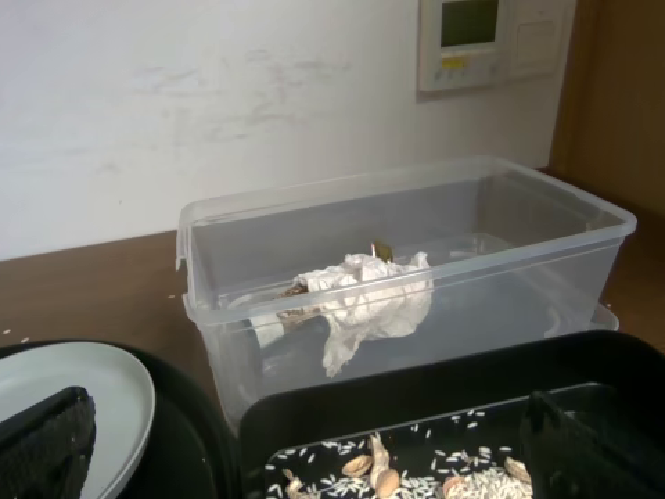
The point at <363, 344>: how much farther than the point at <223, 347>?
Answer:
5.3 cm.
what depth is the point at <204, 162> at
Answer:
58.7 cm.
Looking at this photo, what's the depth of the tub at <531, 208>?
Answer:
43.7 cm.
